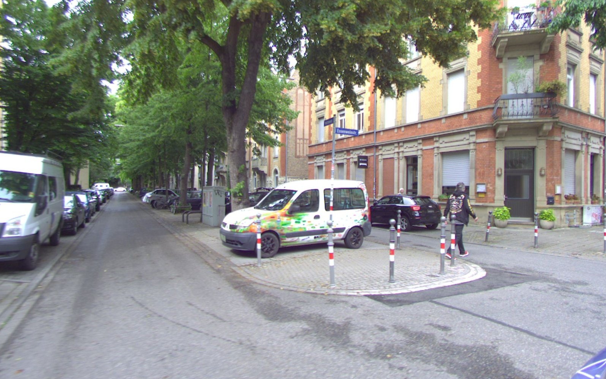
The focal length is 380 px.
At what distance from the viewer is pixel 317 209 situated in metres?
9.23

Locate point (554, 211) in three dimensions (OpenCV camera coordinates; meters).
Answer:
(10.20, 0.87, 15.75)

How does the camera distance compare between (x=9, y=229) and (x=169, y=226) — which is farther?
(x=169, y=226)

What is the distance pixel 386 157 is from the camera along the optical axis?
23.2 meters

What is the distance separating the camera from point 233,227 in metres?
8.61

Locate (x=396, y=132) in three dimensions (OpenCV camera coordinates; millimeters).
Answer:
(5469, -3186, 22277)

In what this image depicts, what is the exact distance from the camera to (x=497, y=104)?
54.4ft

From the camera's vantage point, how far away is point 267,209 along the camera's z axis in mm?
9123

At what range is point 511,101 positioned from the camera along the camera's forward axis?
1684cm

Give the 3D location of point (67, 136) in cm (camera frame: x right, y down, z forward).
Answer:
(-1756, -377, 2724)

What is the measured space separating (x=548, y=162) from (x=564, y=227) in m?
2.63

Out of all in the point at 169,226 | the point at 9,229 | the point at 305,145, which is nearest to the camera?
the point at 9,229

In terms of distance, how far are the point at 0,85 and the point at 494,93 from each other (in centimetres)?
3001

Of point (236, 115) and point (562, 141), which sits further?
point (562, 141)

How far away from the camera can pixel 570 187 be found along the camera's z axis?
57.5ft

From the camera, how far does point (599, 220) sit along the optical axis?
17728 millimetres

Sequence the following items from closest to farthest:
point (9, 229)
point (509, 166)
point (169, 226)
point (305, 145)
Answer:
point (9, 229) < point (169, 226) < point (509, 166) < point (305, 145)

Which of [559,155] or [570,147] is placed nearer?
[559,155]

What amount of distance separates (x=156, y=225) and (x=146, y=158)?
22401 mm

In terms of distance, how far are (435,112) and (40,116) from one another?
27983 mm

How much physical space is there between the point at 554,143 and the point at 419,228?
648 cm

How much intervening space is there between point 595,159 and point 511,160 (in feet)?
19.2

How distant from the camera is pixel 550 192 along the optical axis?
53.2 ft
